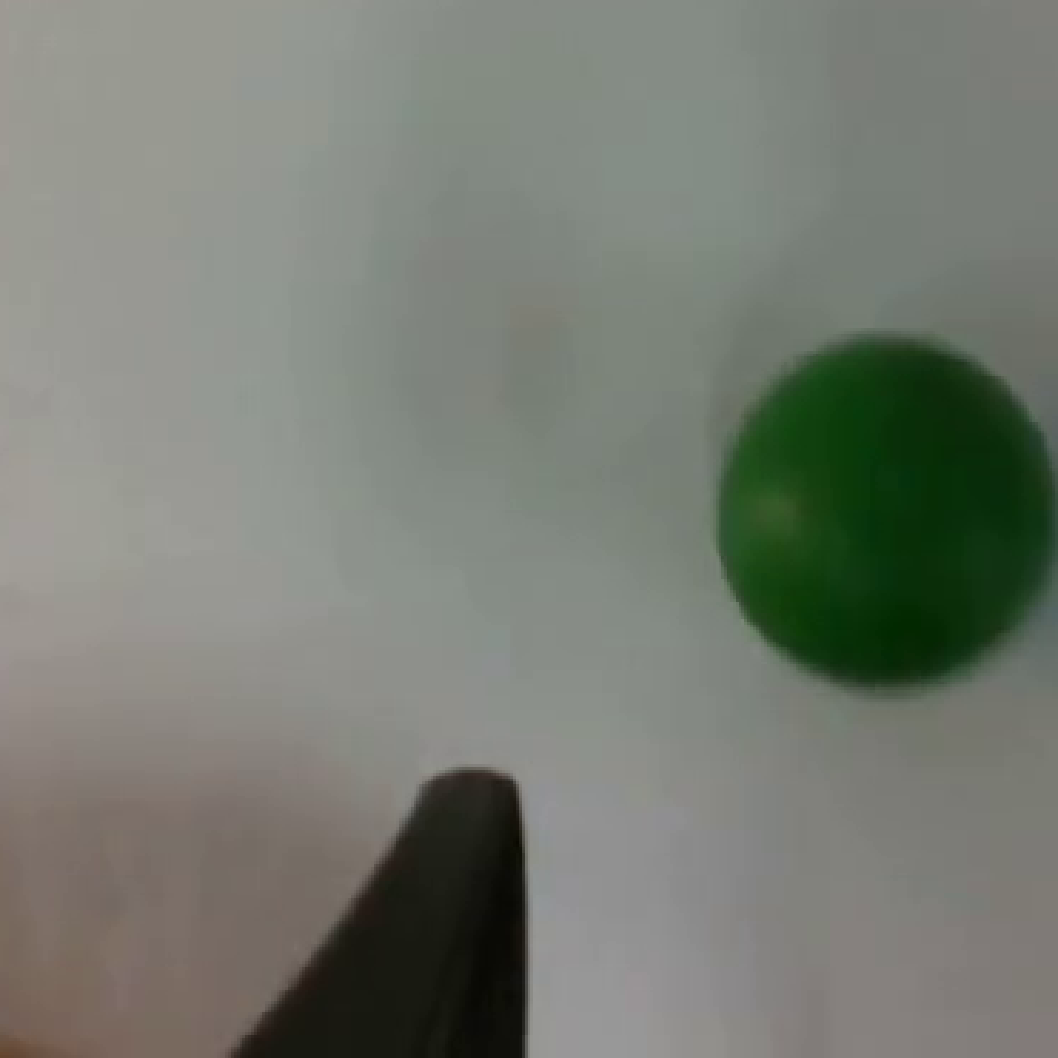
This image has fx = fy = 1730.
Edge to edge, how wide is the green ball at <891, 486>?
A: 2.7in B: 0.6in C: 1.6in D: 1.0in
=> C
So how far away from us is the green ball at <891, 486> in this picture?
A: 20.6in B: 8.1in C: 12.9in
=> B
